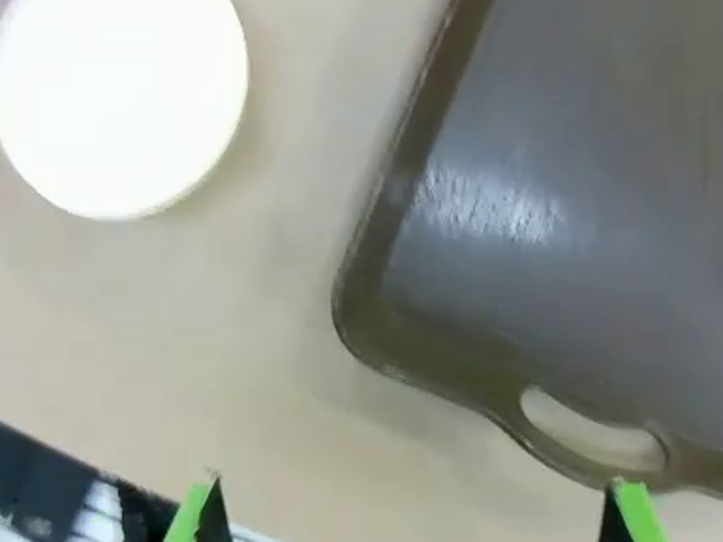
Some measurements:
is point [506, 376] further away than 690 mm from cam -> No
Say which is more distant from the camera: point [19, 87] or point [0, 505]. -> Point [0, 505]
Find the distance between point [250, 214] and the camera. I need it in mm. -> 319 mm
